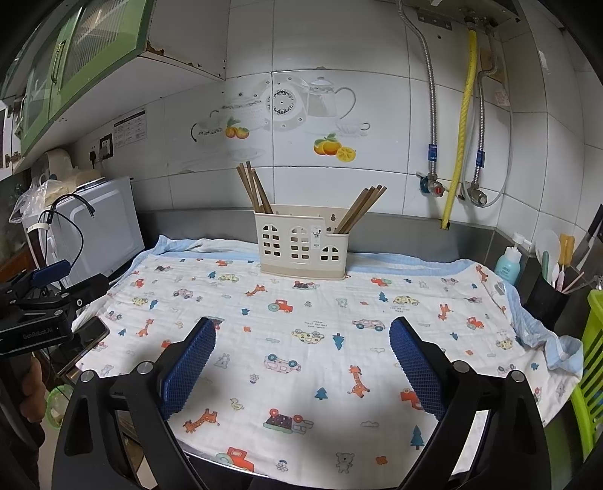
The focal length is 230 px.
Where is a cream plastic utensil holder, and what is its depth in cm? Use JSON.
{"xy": [298, 244], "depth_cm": 46.9}
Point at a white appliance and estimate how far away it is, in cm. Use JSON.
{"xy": [112, 235], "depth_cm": 48.0}
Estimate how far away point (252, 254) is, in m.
0.590
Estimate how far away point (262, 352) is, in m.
0.326
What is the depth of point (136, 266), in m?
0.537
